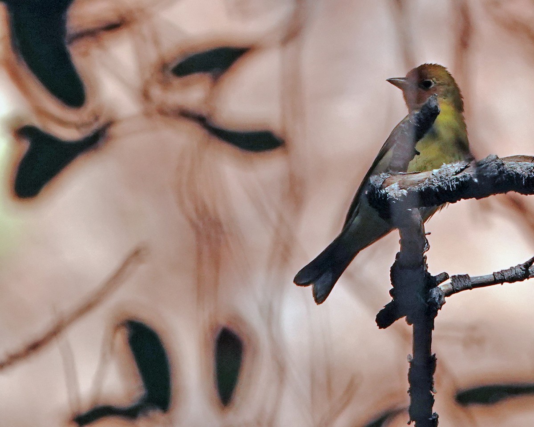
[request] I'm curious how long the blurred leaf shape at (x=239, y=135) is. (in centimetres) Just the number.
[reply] 7.5
